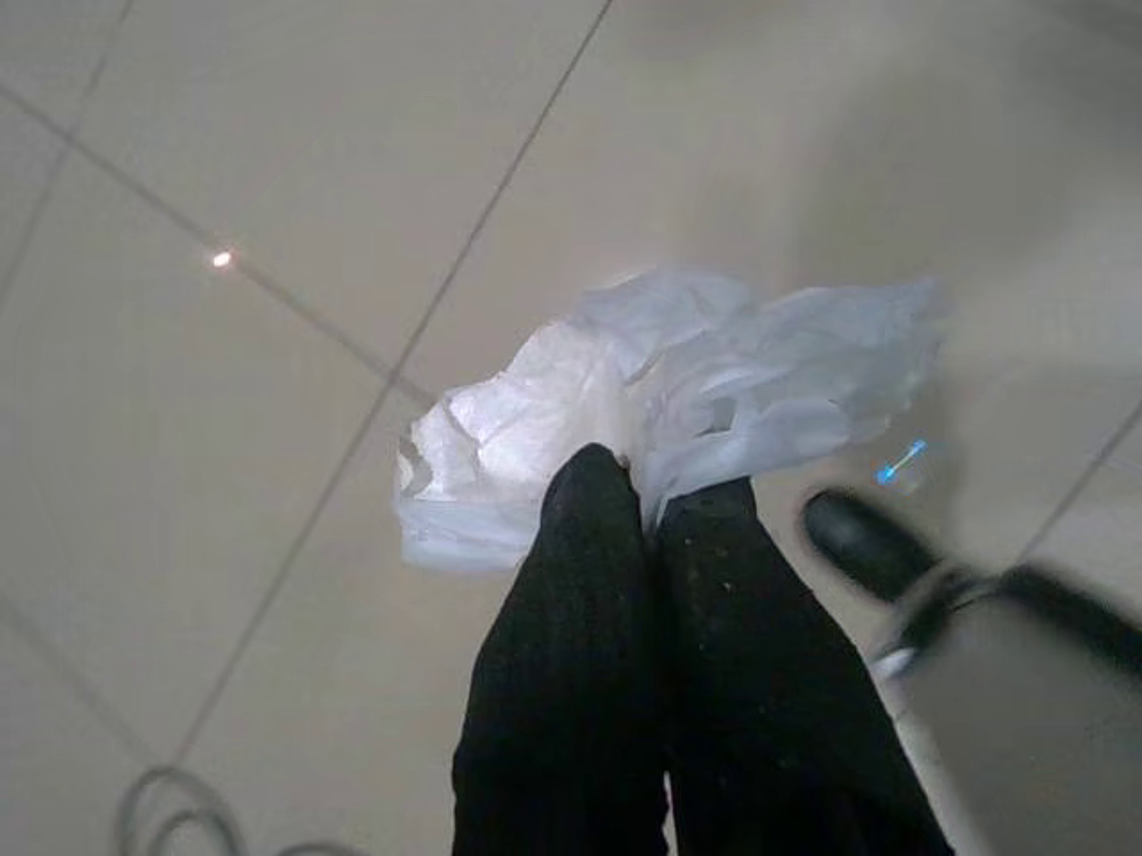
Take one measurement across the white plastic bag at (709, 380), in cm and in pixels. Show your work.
True size ≈ 9.4 cm
Opposite edges: (398, 479), (934, 310)
Size in the image = √((934 - 398)² + (479 - 310)²) = 562 px
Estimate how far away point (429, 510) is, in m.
0.13
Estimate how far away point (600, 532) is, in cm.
7.0
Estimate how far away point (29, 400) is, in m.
0.90
